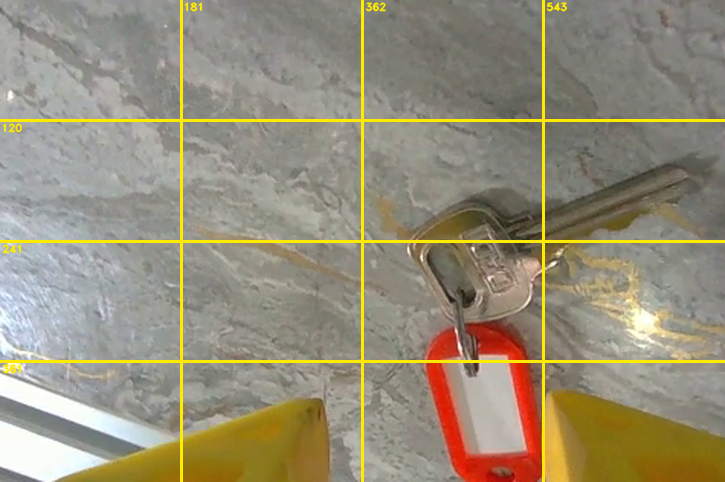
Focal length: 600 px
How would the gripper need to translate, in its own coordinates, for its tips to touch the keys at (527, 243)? Right 0.7 inches, then up 0.6 inches, then forward 1.2 inches.
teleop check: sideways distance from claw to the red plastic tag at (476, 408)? Right 0.4 inches.
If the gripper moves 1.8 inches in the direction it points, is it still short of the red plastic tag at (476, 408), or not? Nope.
